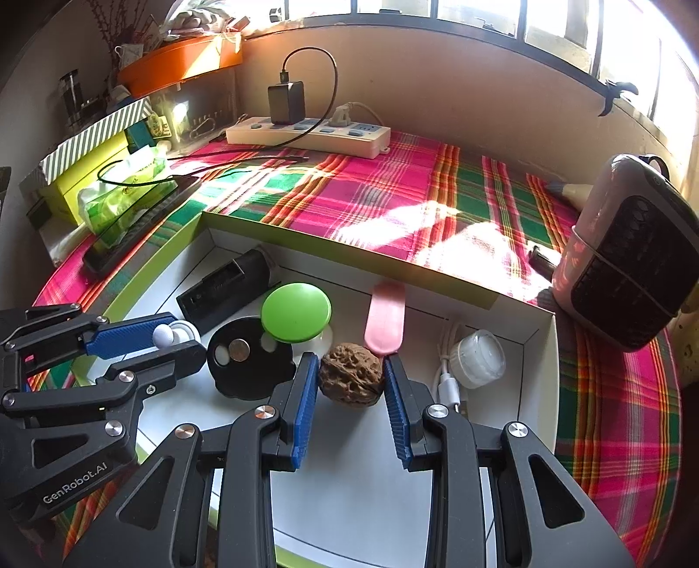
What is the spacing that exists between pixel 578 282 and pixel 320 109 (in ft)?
1.606

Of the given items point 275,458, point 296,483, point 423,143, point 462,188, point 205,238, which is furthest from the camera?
point 423,143

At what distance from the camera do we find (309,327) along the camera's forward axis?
0.385ft

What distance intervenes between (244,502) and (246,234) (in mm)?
159

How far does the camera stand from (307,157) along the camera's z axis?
30.0 centimetres

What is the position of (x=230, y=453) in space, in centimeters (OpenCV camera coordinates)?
(-3.2, 4.3, 5.8)

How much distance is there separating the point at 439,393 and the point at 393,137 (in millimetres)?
375

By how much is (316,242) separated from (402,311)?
62mm

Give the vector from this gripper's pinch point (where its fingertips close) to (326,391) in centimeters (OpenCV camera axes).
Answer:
(-1.0, 0.5, -2.1)

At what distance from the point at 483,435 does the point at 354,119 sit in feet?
1.358

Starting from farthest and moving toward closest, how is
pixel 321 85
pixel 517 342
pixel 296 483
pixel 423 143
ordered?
pixel 321 85 > pixel 423 143 > pixel 517 342 > pixel 296 483

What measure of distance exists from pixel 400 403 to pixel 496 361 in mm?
64

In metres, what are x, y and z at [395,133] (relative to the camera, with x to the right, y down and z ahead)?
(0.075, -0.253, 0.369)

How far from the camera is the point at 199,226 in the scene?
6.73 inches

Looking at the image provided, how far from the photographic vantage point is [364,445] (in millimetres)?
112

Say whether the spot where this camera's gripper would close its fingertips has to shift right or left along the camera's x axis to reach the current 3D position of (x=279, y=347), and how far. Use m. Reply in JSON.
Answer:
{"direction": "left", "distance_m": 0.033}

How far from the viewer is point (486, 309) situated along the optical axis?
0.436 feet

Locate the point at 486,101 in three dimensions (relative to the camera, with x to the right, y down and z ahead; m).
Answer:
(0.218, -0.302, 0.301)

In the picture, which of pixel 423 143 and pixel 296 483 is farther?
pixel 423 143

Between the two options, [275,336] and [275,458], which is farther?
[275,336]

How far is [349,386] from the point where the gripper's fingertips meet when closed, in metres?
0.025

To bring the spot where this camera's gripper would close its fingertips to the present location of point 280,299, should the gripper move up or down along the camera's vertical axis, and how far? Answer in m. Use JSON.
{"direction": "up", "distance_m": 0.033}

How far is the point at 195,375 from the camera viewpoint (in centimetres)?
12.9

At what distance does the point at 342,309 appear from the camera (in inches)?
6.24

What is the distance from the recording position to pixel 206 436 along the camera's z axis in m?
0.068

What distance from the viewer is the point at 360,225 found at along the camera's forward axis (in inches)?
8.31

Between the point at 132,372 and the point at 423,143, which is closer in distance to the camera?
the point at 132,372
